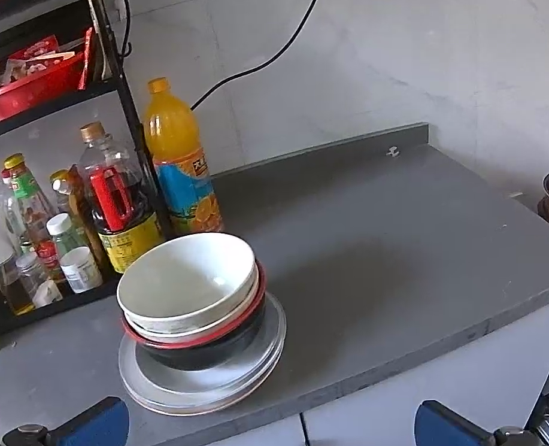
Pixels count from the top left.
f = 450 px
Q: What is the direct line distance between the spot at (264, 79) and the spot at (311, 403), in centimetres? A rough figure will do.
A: 59 cm
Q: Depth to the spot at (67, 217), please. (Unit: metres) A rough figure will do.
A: 0.63 m
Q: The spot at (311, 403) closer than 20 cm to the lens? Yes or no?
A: no
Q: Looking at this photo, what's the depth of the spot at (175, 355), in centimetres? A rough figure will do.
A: 43 cm
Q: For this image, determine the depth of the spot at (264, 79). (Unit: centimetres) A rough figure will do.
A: 81 cm
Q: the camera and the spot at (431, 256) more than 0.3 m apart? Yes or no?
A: yes
